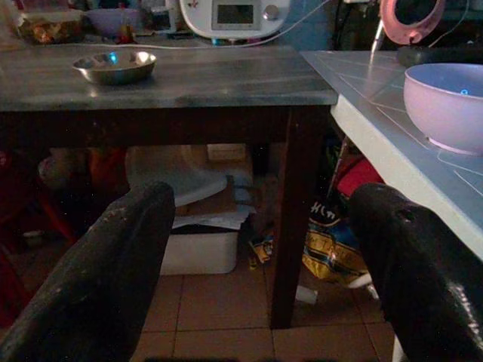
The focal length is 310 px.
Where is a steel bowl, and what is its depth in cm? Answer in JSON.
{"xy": [115, 72], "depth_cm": 47.1}
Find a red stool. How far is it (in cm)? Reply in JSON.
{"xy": [17, 197], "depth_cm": 78.7}
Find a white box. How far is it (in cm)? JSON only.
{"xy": [208, 253], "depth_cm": 90.5}
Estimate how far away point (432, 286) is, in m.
0.061
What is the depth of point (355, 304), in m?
0.900
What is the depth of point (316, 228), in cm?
92.2
